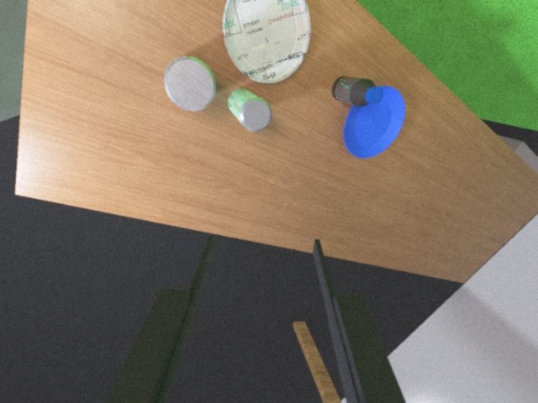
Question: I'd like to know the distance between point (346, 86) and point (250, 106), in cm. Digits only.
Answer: 23.5

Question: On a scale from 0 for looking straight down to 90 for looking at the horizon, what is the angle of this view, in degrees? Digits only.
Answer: 36

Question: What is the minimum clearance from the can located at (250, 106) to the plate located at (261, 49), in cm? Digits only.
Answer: 2.1

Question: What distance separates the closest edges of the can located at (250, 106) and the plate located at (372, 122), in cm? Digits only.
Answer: 22.1

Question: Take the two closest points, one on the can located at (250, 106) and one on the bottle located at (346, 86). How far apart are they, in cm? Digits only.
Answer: 18.3

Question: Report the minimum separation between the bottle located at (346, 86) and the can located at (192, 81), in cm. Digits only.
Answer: 26.6

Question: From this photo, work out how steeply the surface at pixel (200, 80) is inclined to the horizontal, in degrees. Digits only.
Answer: 0

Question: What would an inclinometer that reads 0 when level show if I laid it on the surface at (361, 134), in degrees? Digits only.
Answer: 0

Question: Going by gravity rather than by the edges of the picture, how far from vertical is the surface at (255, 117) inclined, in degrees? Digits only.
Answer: 90

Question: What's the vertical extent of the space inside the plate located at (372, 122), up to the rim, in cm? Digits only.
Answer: 1.6

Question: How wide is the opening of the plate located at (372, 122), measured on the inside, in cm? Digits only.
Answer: 17.0

